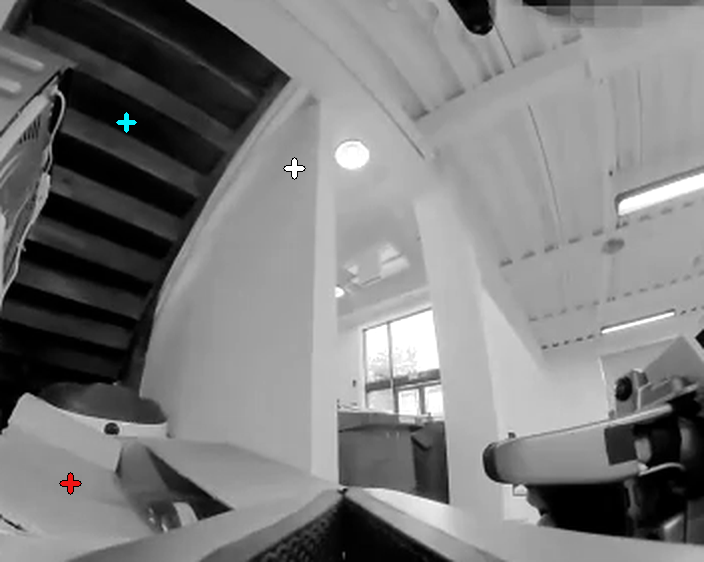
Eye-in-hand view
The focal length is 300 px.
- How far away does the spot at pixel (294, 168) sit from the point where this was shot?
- approx. 124 centimetres
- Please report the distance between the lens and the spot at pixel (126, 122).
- approx. 117 centimetres
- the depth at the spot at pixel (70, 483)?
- approx. 29 centimetres
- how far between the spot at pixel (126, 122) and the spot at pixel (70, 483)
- approx. 151 centimetres
